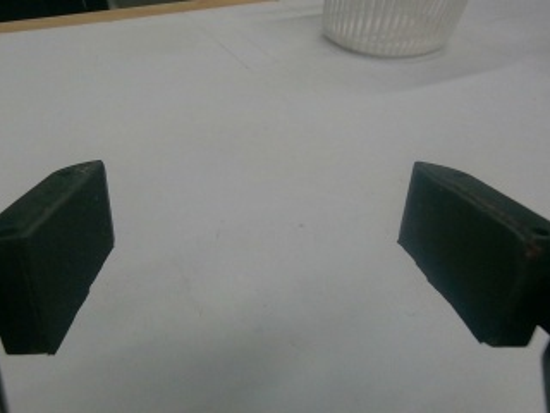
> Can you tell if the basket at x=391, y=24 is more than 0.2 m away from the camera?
yes
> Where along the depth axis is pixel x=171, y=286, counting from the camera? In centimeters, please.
15.1 cm
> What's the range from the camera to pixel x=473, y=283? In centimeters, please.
8.3 cm
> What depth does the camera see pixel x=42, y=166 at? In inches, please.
7.7 in
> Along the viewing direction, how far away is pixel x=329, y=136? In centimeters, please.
24.5 cm
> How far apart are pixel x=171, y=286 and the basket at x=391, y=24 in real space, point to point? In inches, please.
11.4 in
